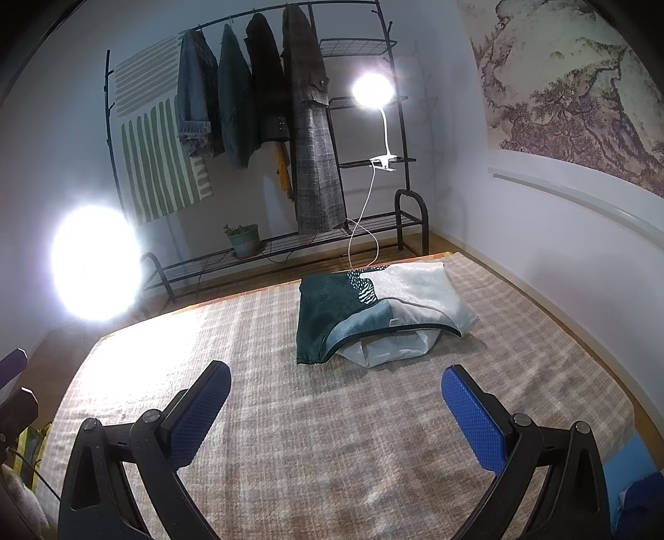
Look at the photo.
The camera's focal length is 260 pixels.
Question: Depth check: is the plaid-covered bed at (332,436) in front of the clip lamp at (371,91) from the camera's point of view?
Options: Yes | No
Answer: Yes

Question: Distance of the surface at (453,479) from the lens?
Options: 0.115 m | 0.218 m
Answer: 0.218 m

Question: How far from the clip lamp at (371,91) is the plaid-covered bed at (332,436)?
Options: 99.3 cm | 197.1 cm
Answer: 99.3 cm

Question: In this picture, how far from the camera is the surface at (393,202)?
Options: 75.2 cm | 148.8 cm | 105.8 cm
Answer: 148.8 cm

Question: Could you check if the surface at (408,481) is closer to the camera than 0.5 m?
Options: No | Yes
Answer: Yes

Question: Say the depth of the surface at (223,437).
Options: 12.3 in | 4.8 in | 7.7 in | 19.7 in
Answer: 12.3 in

